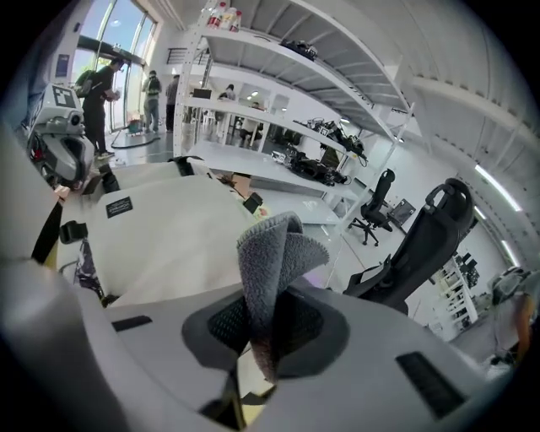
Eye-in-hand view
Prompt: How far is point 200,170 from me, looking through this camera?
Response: 28.2 centimetres

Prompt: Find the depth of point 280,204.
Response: 154.6 centimetres

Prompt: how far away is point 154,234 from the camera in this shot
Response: 14.1 centimetres

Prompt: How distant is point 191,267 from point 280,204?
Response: 145.3 centimetres

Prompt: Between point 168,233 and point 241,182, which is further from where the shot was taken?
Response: Point 241,182

